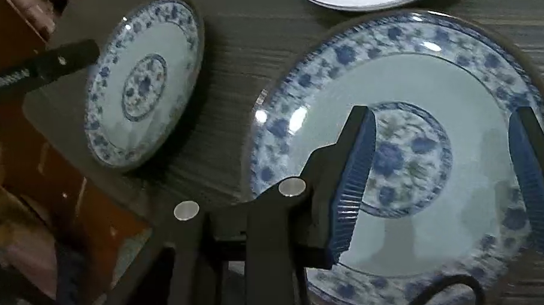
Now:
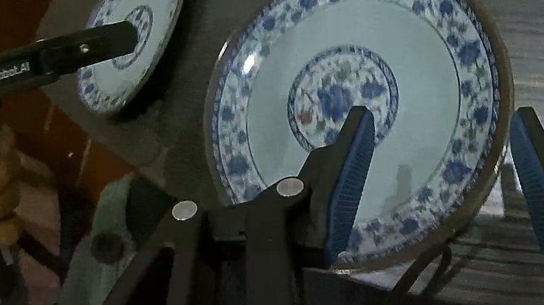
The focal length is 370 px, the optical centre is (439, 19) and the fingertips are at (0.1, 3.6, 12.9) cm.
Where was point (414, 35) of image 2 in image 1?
[461, 90]
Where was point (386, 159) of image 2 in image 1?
[442, 211]
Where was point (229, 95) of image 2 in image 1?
[267, 155]
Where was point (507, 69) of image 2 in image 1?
out of view
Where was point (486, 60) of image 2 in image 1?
[537, 110]
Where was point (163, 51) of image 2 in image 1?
[184, 106]
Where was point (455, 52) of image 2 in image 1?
[504, 105]
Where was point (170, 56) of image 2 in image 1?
[192, 111]
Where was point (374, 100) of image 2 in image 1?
[426, 155]
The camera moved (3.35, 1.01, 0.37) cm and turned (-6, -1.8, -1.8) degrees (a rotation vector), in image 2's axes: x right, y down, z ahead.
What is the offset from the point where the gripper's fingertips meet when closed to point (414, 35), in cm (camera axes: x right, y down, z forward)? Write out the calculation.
Same point in image 1: (461, 90)
Lens distortion: small
Without the rotation = (461, 90) rotated by (6, 1.8, 1.8) degrees = (471, 51)
Disparity in x = 471 - 414 = 57 px
Pixels from centre = 471 - 439 = 32 px
Depth = (focal length * move right - pixels from centre * move ahead) / disparity = (370 * 3.35 - 32 * 0.37) / 57 = (1239.5 - 11.84) / 57 = 1227.66 / 57 = 21.5 cm
Right of the camera = (x - centre x) * depth / focal length = (414 - 439) * 21.5 / 370 = -1.5 cm
Down from the camera = (y - centre y) * depth / focal length = (35 - 19) * 21.5 / 370 = 0.9 cm
From the fingertips = (right, down, depth) - fingertips = (-1.5, 0.9, 21.5) - (0.1, 3.6, 12.9) = (-1.6, -2.7, 8.6) cm
Would closing now pinch that exact spot? no
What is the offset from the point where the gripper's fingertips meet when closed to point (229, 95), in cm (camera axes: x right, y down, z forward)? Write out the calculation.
Same point in image 1: (267, 155)
Lens distortion: too large to triangulate
Depth: about 20.9 cm
Right of the camera: about -13.7 cm
Down from the camera: about 5.0 cm
From the fingertips = (right, down, depth) - fingertips = (-13.7, 5.0, 20.9) - (0.1, 3.6, 12.9) = (-13.8, 1.4, 8.0) cm
Would closing now pinch that exact spot? no
